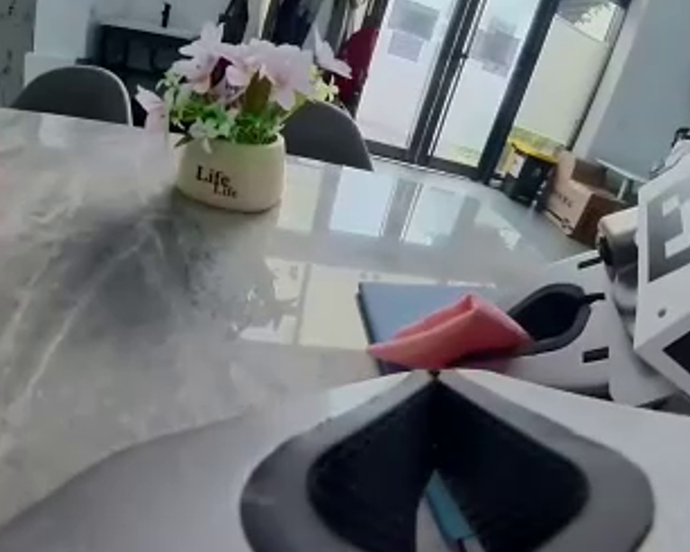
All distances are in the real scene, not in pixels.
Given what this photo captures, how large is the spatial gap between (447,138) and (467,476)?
3.485 metres

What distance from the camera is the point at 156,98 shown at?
30.1 centimetres

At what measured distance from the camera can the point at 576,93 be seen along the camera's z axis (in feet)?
8.926

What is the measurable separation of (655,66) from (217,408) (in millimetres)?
4398

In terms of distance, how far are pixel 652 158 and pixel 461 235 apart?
421.8 centimetres

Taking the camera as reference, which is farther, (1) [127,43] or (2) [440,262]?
(1) [127,43]

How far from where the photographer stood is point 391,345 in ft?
0.692

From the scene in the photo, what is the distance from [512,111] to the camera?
9.405 ft

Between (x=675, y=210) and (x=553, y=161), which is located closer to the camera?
(x=675, y=210)

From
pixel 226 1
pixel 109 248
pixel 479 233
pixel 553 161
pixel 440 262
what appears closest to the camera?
pixel 109 248

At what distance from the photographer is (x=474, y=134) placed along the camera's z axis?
3075mm

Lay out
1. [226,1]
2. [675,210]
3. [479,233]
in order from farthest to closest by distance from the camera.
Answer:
[226,1], [479,233], [675,210]

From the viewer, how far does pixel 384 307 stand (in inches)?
11.76

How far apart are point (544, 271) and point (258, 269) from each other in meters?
0.240

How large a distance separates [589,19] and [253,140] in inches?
157.42

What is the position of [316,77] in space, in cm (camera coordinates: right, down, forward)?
(-3.8, -21.0, 33.1)

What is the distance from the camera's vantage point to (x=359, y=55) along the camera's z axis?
7.402ft

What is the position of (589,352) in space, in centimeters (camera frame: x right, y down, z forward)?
(10.9, 4.1, 13.3)

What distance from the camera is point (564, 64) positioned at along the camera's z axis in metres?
2.557

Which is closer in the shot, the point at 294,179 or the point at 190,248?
the point at 190,248

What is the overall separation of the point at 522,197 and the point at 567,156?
2.086 feet

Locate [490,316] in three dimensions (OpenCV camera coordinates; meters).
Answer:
(0.076, 0.024, 0.171)

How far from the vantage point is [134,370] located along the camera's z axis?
213mm
